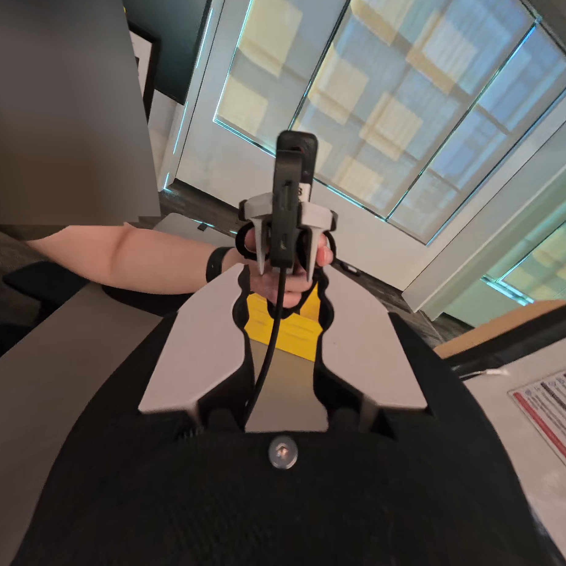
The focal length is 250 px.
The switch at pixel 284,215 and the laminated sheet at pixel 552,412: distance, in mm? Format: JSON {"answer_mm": 406}
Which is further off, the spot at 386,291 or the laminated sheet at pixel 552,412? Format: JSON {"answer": "spot at 386,291"}
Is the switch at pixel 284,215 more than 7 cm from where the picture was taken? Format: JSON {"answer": true}
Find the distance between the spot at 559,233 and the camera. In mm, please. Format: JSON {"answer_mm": 3217}
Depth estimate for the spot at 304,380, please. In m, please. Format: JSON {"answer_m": 0.454}
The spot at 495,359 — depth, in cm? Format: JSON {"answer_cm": 36.2}
